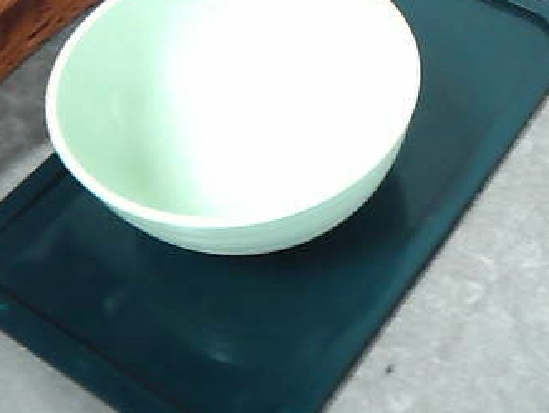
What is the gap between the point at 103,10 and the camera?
304 millimetres

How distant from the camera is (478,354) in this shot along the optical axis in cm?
27.2

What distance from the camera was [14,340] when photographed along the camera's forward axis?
0.302 meters

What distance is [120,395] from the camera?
0.277 m

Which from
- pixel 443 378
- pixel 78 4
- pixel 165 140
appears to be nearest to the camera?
pixel 443 378

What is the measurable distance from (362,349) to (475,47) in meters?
0.163

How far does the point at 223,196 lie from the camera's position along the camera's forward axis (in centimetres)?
31.9

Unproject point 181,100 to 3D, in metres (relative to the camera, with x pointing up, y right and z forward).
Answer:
(0.044, -0.038, 0.328)

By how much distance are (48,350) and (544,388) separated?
0.605 feet

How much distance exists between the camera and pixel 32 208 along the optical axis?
0.333 meters

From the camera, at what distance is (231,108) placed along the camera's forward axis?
33.2 cm

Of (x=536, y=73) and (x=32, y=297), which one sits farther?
(x=536, y=73)

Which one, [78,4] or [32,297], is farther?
[78,4]

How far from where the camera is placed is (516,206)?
306mm

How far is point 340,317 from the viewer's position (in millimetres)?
285

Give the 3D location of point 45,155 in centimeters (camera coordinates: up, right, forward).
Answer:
(2.2, -10.0, 35.4)

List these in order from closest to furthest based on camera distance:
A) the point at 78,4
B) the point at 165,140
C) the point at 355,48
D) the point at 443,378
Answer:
the point at 443,378
the point at 355,48
the point at 165,140
the point at 78,4

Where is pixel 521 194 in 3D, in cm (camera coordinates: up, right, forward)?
(0.5, 10.4, 30.9)

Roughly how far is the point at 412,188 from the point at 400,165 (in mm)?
14

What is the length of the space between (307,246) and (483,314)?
0.076 m

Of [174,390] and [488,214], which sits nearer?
[174,390]

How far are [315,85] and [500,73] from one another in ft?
0.292

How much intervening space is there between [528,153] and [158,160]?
0.158m
